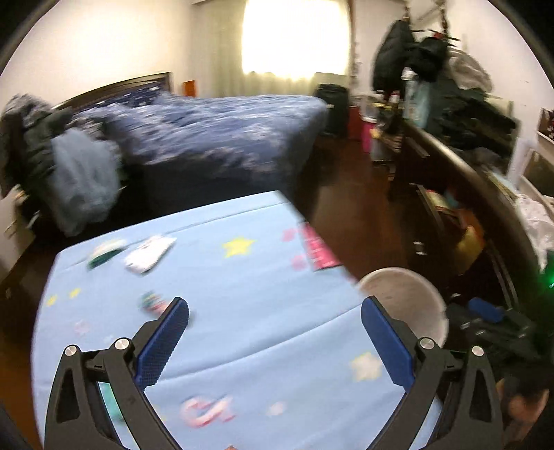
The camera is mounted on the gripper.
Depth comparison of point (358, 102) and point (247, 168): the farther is point (358, 102).
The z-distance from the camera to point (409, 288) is 40 cm.
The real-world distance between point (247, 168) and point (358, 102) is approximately 264 cm.
